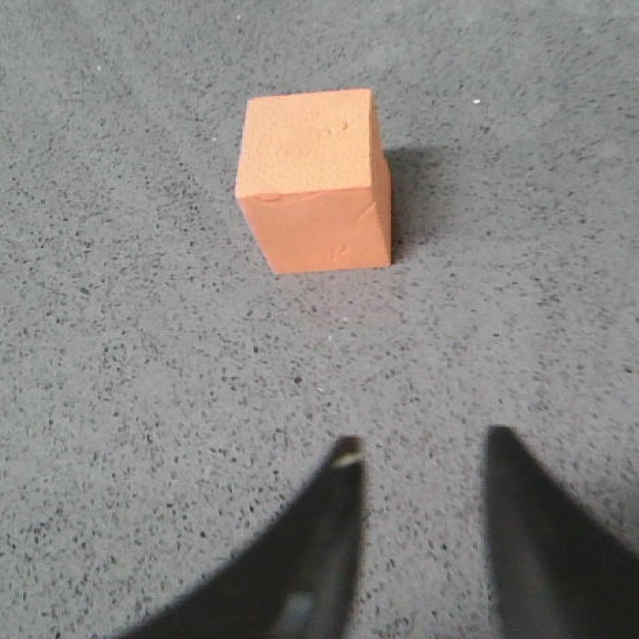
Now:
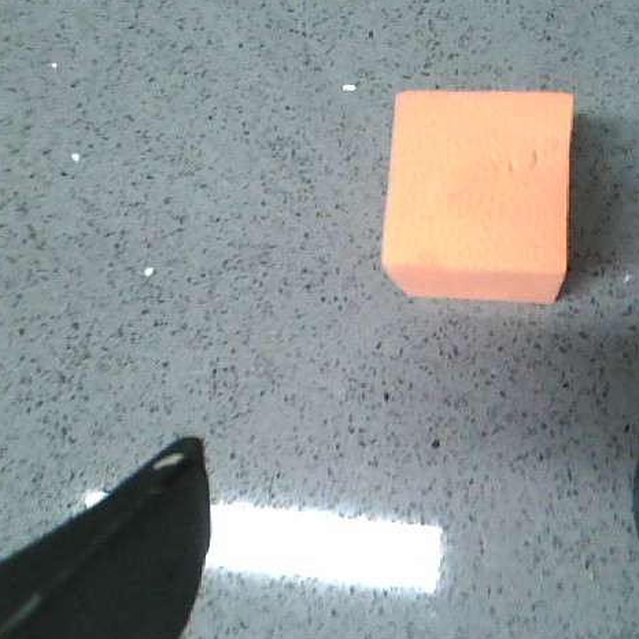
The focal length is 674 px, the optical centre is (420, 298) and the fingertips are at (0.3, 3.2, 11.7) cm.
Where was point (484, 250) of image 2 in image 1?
[311, 179]
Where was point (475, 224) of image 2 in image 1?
[304, 165]
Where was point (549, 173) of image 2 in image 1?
[356, 131]
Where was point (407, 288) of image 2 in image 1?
[272, 263]
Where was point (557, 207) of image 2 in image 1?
[362, 149]
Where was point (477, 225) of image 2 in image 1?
[305, 166]
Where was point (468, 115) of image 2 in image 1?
[298, 106]
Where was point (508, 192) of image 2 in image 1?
[327, 145]
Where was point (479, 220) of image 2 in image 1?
[307, 163]
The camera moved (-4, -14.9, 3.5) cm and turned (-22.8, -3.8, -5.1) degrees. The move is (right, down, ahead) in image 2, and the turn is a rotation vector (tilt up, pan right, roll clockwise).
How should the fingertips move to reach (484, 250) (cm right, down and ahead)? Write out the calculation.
Same point in image 1: (311, 179)
Lens distortion: small
With the camera's turn undone = (311, 179) rotated by (22.8, 3.8, 5.1) degrees = (368, -143)
Parallax in y = -143 - 250 = -393 px
Pixels from centre = -143 - 298 = -441 px
Depth = (focal length × move down - pixels from centre × move ahead) / parallax = (674 × (-14.9) - (-441) × 3.5) / (-393) = (-10042.6 - (-1543.5)) / (-393) = -8499.1 / (-393) = 21.6 cm
Right of the camera = (x - centre x) × depth / focal length = (484 - 420) × 21.6 / 674 = 2.1 cm
Down from the camera = (y - centre y) × depth / focal length = (250 - 298) × 21.6 / 674 = -1.5 cm
From the fingertips = (right, down, depth) - fingertips = (2.1, -1.5, 21.6) - (0.3, 3.2, 11.7) = (1.8, -4.7, 9.9) cm
Between the fingers? no
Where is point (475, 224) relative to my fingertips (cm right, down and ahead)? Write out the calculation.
Same point in image 1: (304, 165)
Lens distortion: small
With the camera's turn undone = (304, 165) rotated by (22.8, 3.8, 5.1) degrees = (361, -163)
Parallax in y = -163 - 224 = -387 px
Pixels from centre = -163 - 298 = -461 px
Depth = (focal length × move down - pixels from centre × move ahead) / parallax = (674 × (-14.9) - (-461) × 3.5) / (-387) = (-10042.6 - (-1613.5)) / (-387) = -8429.1 / (-387) = 21.8 cm
Right of the camera = (x - centre x) × depth / focal length = (475 - 420) × 21.8 / 674 = 1.8 cm
Down from the camera = (y - centre y) × depth / focal length = (224 - 298) × 21.8 / 674 = -2.4 cm
From the fingertips = (right, down, depth) - fingertips = (1.8, -2.4, 21.8) - (0.3, 3.2, 11.7) = (1.5, -5.6, 10.1) cm
Between the fingers? no
